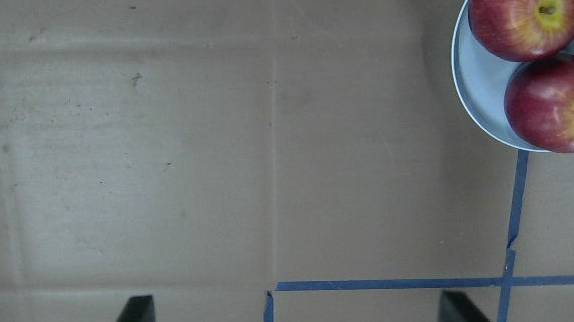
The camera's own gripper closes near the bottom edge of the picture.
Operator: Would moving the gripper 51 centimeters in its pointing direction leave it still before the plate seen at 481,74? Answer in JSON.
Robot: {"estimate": false}
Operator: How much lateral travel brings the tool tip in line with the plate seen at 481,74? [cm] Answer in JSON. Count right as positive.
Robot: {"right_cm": 18}
